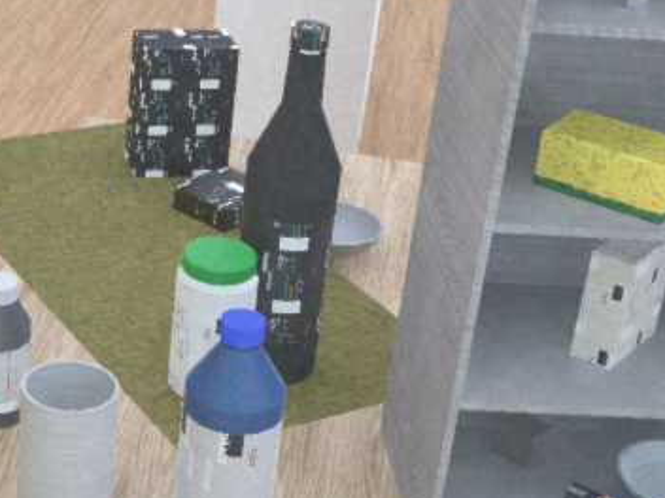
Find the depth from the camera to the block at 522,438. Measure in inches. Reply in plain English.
The depth of the block at 522,438 is 45.3 inches.
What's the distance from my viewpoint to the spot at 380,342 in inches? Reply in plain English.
The range from the camera to the spot at 380,342 is 51.7 inches.
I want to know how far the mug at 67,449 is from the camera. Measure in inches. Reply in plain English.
The distance between the lens and the mug at 67,449 is 38.4 inches.
